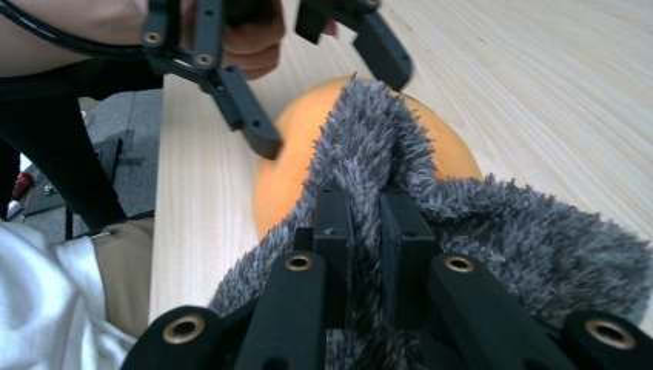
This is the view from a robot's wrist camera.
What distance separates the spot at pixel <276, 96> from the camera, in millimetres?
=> The depth is 335 millimetres.
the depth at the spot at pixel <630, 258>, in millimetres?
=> Roughly 91 millimetres.
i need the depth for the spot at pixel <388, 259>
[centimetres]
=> It's about 8.1 centimetres away.
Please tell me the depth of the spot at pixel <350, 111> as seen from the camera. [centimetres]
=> Looks like 11.8 centimetres.
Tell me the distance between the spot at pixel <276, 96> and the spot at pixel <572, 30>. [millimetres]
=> Close to 317 millimetres.
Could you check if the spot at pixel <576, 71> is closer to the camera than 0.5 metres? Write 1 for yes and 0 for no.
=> 1
